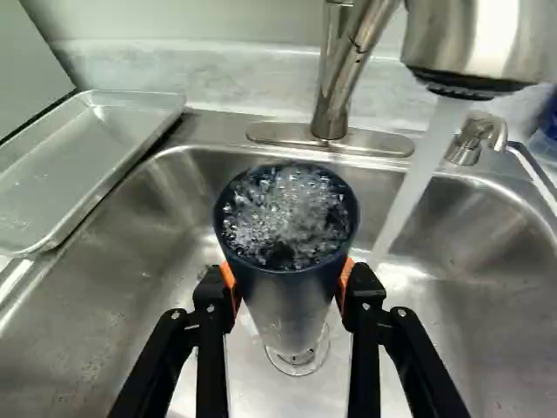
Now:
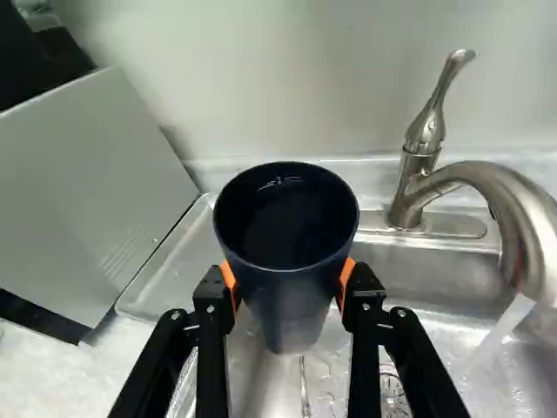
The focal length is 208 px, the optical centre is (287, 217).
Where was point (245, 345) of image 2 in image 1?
[110, 275]
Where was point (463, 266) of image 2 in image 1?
[385, 189]
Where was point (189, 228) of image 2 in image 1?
[54, 132]
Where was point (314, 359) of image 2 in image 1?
hidden
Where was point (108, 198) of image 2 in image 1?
out of view
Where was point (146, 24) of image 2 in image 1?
out of view
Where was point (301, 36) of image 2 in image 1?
out of view
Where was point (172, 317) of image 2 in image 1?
on the gripper
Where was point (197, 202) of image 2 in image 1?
[70, 101]
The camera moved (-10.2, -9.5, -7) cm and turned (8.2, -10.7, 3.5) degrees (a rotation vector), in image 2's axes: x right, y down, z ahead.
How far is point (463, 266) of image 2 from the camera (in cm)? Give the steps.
Match in image 1: (385, 189)
Lens distortion: small
Corrected for the turn = (385, 189) rotated by (-8.2, 10.7, -3.5) degrees = (435, 210)
Shift in y = 210 - 266 = -56 px
Pixels from centre = 210 - 217 = -7 px
Depth = (focal length * move down - pixels from centre * move ahead) / shift = (208 * (-9.5) - (-7) * (-7)) / (-56) = (-1976 - 49) / (-56) = -2025 / (-56) = 36.2 cm
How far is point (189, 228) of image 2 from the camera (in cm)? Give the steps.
Match in image 1: (54, 132)
Lens distortion: too large to triangulate
Estimated depth ~ 50.3 cm
